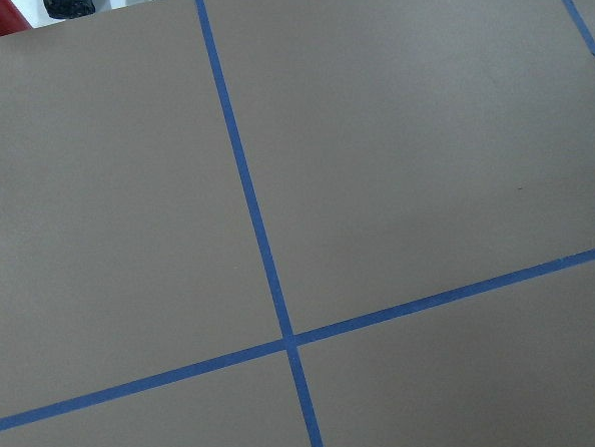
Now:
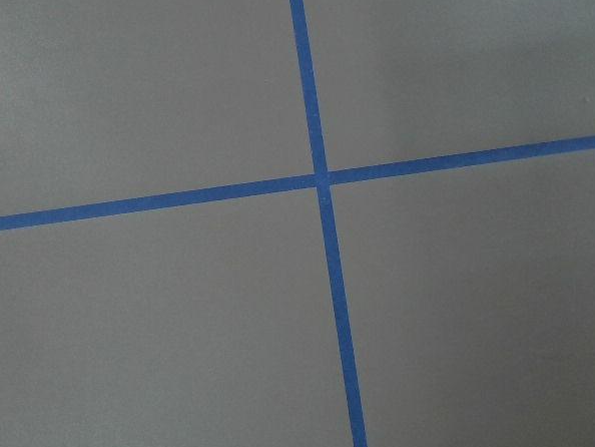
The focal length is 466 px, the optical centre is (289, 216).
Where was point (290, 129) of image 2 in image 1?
[259, 304]
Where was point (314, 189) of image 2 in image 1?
[284, 352]
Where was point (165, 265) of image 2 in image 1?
[166, 436]
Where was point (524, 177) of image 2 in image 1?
[453, 318]
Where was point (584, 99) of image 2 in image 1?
[487, 248]
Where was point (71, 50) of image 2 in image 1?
[80, 264]
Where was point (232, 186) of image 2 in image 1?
[217, 359]
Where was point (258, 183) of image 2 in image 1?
[238, 353]
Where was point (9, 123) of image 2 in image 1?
[31, 330]
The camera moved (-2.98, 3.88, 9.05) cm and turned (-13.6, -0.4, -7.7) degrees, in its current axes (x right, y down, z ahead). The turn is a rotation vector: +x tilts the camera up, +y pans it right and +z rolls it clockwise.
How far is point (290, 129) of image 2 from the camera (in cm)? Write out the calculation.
Match in image 1: (259, 304)
Lens distortion: small
Corrected for the turn = (259, 304) rotated by (13.6, 0.4, 7.7) degrees = (259, 188)
Disparity in y = 188 − 129 = 59 px
Pixels from centre = 188 − 216 = -28 px
Depth = (focal length × move down − pixels from centre × move ahead) ÷ disparity = (466 × 3.88 − (-28) × 9.05) ÷ 59 = (1808.08 − (-253.4)) ÷ 59 = 2061.48 ÷ 59 = 34.9 cm
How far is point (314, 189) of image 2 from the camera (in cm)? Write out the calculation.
Match in image 1: (284, 352)
Lens distortion: small
Corrected for the turn = (284, 352) rotated by (13.6, 0.4, 7.7) degrees = (277, 236)
Disparity in y = 236 − 189 = 47 px
Pixels from centre = 236 − 216 = 20 px
Depth = (focal length × move down − pixels from centre × move ahead) ÷ disparity = (466 × 3.88 − 20 × 9.05) ÷ 47 = (1808.08 − 181) ÷ 47 = 1627.08 ÷ 47 = 34.6 cm
